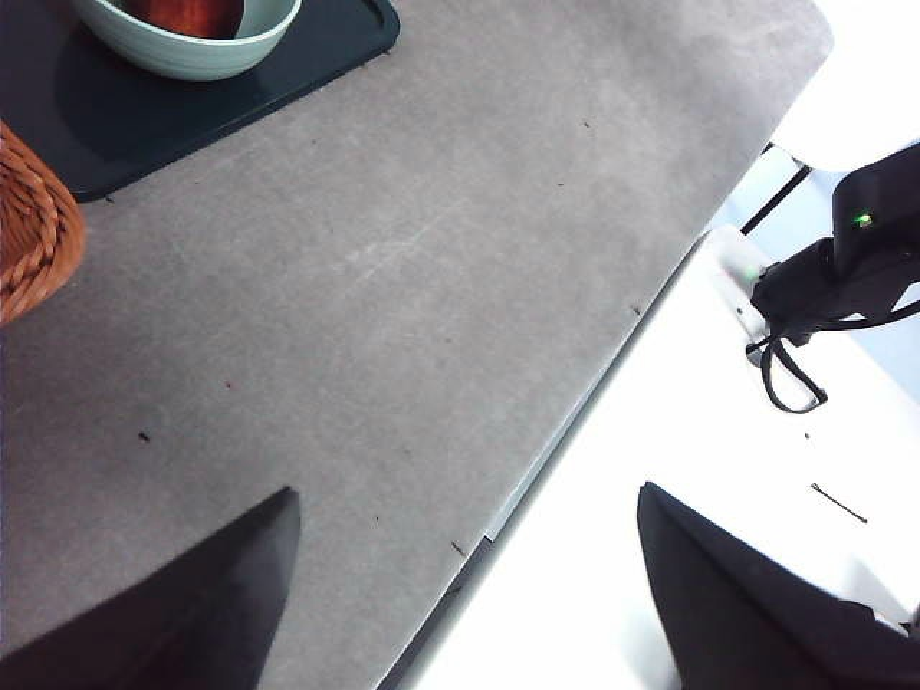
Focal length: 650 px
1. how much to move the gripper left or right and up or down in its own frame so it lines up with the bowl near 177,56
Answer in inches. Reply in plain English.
The alignment correction needed for the bowl near 177,56 in the gripper frame is 5.7in left and 3.6in up.
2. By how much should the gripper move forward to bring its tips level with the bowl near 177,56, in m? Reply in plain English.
In the gripper's forward direction, the gap from the tips to the bowl near 177,56 measures 0.248m.
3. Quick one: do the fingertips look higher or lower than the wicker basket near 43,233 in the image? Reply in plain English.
The fingertips are lower in the image.
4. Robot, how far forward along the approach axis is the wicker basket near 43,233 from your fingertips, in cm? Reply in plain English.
In the pointing direction, the distance still to close between the jaws and the wicker basket near 43,233 is 13.9cm.
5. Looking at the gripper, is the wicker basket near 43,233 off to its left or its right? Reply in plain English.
Aligning the TCP with the wicker basket near 43,233 requires a shift to the left.
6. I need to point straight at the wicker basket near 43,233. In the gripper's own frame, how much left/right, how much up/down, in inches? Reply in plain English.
The alignment correction needed for the wicker basket near 43,233 in the gripper's own frame is 6.3in left and 1.0in up.
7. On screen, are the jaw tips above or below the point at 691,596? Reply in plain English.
The jaw tips appear above the point at 691,596 in the photo.
